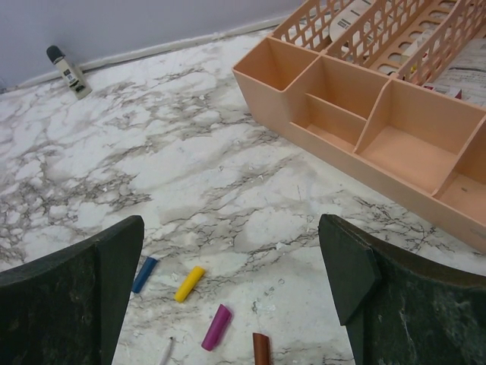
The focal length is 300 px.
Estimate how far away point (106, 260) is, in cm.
10.7
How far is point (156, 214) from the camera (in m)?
0.387
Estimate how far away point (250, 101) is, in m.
0.374
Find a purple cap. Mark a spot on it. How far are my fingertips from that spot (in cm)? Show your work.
Where the fingertips would meet: pixel (230, 220), depth ≈ 14.9 cm
Purple cap: pixel (222, 318), depth ≈ 28.5 cm
Ahead = object depth − fingertip depth = 28.5 − 14.9 = 13.6 cm
Right of the fingertips ≈ -1.5 cm
Down from the fingertips ≈ 11.1 cm
Straight-line distance = √(ahead² + right² + down²) = √(13.6² + (-1.5)² + 11.1²) = 17.6 cm
